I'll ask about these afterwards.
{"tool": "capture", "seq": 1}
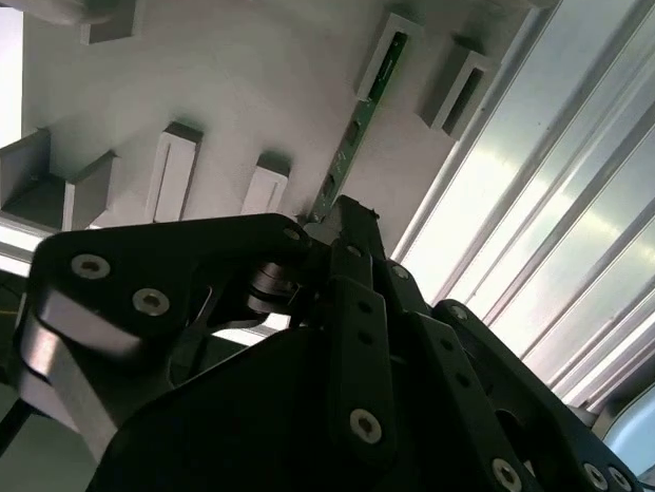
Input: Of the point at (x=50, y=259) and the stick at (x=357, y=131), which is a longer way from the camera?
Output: The stick at (x=357, y=131).
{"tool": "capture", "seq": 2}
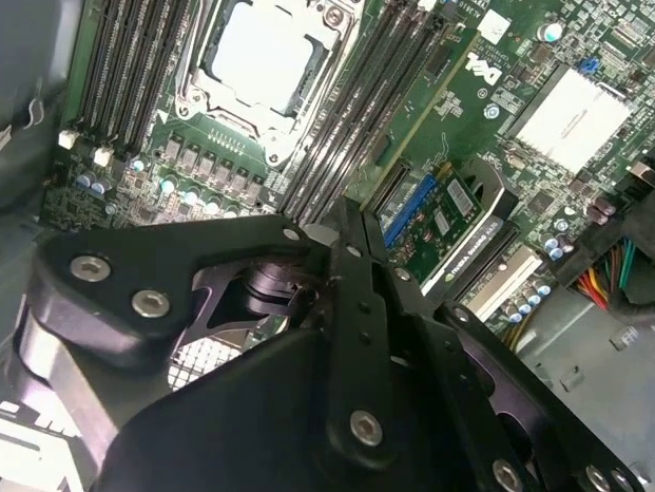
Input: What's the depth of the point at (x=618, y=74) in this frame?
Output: 21.6 centimeters.
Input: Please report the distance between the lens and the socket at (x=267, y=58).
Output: 21.1 centimeters.
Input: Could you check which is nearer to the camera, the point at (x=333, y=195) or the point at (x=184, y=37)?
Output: The point at (x=184, y=37).
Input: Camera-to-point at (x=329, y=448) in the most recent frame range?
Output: 6.0 centimeters.
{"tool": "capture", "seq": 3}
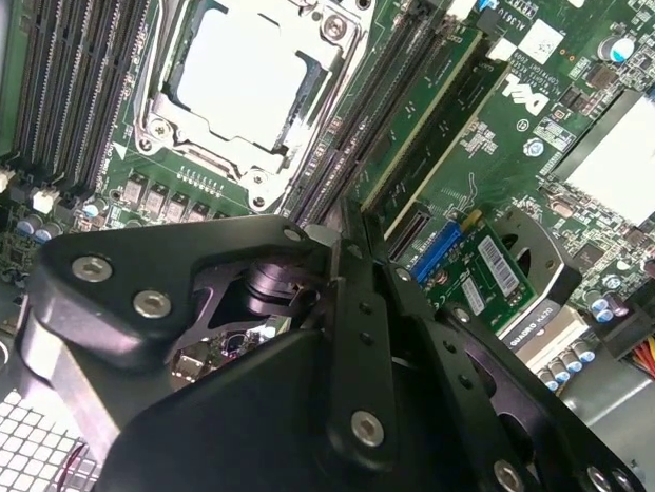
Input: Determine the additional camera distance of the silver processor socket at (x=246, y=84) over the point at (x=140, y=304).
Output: 9.4 centimeters.
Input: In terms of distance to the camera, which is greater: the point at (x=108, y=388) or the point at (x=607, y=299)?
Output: The point at (x=607, y=299).
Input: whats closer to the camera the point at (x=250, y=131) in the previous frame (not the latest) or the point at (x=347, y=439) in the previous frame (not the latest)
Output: The point at (x=347, y=439) in the previous frame (not the latest).
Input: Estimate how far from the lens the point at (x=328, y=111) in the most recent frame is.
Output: 17.3 centimeters.
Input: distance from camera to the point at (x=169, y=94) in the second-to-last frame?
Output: 22.9 centimeters.
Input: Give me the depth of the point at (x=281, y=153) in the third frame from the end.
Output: 21.5 centimeters.
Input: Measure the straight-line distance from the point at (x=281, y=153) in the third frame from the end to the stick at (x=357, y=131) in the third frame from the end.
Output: 4.1 centimeters.
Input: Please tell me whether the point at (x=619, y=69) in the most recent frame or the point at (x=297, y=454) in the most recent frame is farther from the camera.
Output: The point at (x=619, y=69) in the most recent frame.
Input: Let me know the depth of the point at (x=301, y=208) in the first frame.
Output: 23.1 centimeters.
